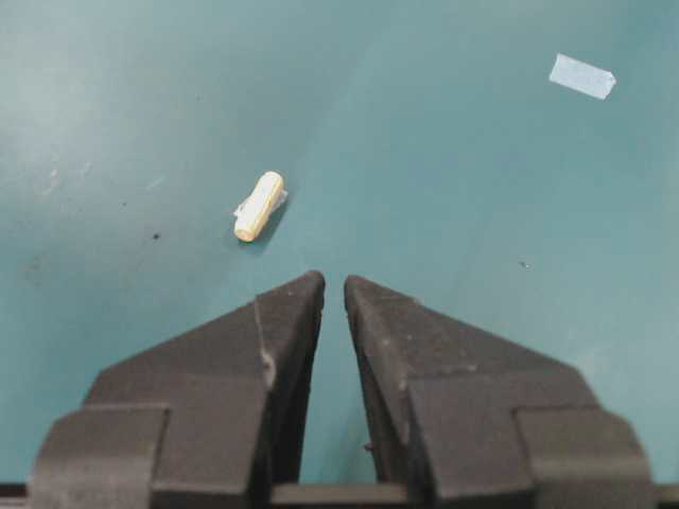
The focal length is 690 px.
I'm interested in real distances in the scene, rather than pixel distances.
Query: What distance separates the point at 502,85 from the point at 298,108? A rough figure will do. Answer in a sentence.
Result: The distance is about 8 cm.
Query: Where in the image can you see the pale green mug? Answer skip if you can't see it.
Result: skip
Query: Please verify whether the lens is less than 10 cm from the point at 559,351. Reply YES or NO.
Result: NO
